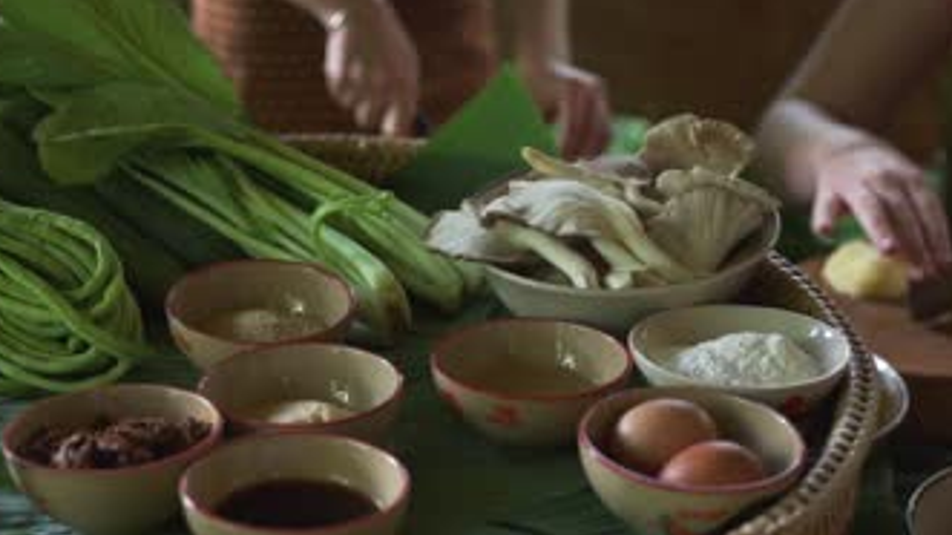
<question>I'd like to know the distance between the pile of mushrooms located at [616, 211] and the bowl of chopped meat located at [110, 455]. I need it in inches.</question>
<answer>From the pile of mushrooms located at [616, 211] to the bowl of chopped meat located at [110, 455] it is 13.4 in.</answer>
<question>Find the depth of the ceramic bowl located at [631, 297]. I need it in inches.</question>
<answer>The depth of the ceramic bowl located at [631, 297] is 50.9 in.</answer>
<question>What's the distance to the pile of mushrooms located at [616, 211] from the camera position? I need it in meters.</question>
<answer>The pile of mushrooms located at [616, 211] is at a depth of 1.301 m.</answer>
